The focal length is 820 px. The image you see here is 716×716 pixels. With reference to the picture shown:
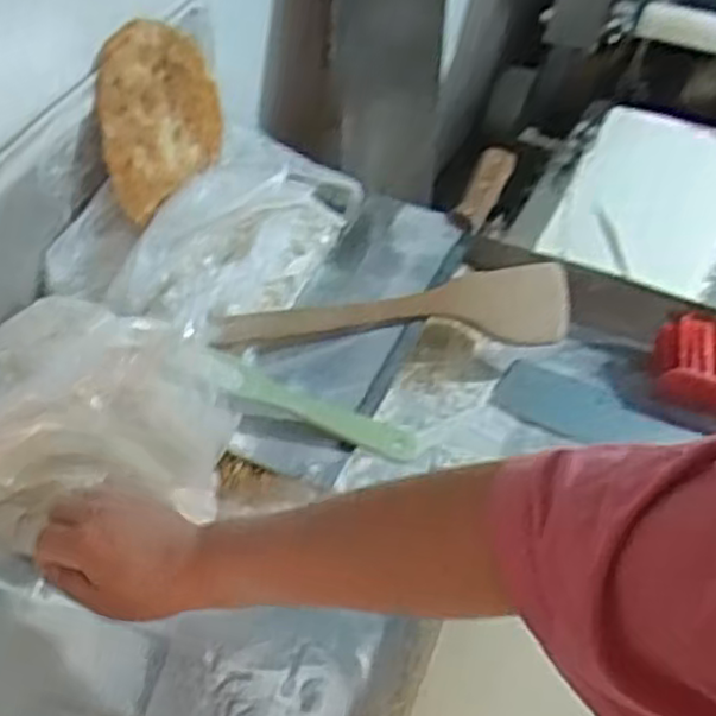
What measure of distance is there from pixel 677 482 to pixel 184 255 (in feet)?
1.506

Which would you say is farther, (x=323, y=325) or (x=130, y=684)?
(x=323, y=325)

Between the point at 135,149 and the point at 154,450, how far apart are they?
263 millimetres

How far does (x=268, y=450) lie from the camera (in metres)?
0.631

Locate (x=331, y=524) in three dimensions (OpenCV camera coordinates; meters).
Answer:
(-0.015, 0.092, 0.455)

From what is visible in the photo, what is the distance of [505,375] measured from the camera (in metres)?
0.800

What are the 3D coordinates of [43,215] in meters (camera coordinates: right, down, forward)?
(-0.255, -0.115, 0.664)

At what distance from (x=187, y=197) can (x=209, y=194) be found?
0.020 meters

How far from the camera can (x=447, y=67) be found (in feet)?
6.633

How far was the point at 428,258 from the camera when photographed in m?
0.807

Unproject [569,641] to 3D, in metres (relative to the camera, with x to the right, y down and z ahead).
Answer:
(0.094, 0.131, 0.387)

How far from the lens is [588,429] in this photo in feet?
2.489

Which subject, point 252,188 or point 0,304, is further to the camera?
point 252,188

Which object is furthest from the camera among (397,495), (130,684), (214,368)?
(214,368)

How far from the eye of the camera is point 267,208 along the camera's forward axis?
75.4 cm

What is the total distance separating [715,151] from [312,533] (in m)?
1.414

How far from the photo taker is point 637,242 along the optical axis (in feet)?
5.448

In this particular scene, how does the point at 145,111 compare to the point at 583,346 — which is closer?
the point at 145,111

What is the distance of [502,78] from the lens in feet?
7.400

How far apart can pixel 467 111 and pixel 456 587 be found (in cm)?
190.8

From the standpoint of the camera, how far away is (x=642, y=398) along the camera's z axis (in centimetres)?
80.8

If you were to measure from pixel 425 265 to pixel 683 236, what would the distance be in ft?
3.322

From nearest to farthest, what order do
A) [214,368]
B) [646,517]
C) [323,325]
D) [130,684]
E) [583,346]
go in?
[646,517] < [130,684] < [214,368] < [323,325] < [583,346]
